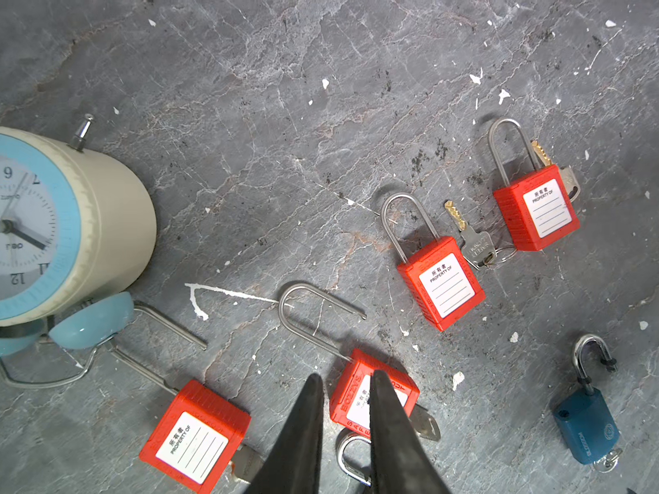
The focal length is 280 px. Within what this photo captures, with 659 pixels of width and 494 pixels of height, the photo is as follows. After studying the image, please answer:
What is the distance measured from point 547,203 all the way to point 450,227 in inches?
2.54

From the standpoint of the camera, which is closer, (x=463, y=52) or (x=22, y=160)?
(x=22, y=160)

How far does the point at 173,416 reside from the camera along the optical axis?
0.545ft

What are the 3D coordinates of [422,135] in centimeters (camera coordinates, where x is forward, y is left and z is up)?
(19.2, -6.7, 7.5)

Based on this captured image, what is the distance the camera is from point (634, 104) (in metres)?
0.202

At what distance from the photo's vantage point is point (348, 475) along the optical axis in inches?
7.63

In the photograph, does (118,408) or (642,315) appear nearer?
(118,408)

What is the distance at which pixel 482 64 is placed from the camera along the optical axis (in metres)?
0.193

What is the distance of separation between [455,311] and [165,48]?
244 millimetres

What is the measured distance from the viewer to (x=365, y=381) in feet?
0.567

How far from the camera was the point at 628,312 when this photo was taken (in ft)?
0.673

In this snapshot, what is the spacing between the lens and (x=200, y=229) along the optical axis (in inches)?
7.25

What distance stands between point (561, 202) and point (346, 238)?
5.86 inches

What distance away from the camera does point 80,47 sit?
0.177 m

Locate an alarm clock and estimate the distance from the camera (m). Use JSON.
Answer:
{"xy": [38, 227], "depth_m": 0.132}

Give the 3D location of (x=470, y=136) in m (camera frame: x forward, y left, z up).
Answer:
(0.194, -0.104, 0.076)

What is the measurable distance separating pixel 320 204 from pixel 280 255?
4.1 centimetres

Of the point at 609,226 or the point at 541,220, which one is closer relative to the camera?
the point at 541,220
